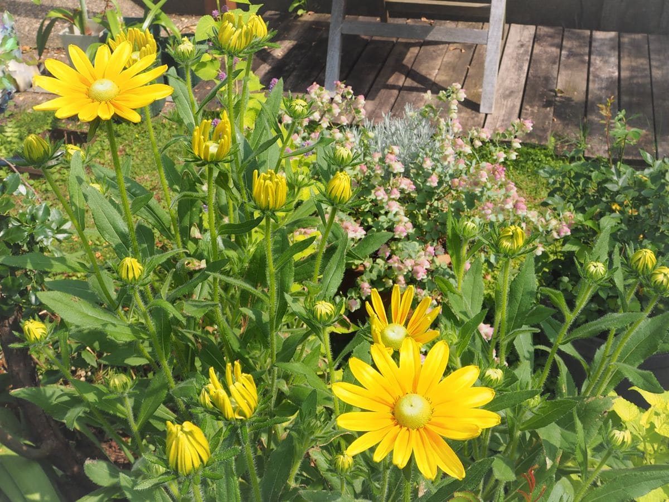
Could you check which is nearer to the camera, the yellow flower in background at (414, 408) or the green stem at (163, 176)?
the yellow flower in background
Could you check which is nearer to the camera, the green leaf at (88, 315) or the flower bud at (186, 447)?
the flower bud
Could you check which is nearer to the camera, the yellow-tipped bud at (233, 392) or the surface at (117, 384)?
the yellow-tipped bud at (233, 392)
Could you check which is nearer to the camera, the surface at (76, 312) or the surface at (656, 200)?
the surface at (76, 312)
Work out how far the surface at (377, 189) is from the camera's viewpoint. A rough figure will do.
112 cm
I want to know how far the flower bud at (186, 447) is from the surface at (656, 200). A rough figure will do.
63 cm
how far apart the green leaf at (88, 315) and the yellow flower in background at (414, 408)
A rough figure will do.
29 cm
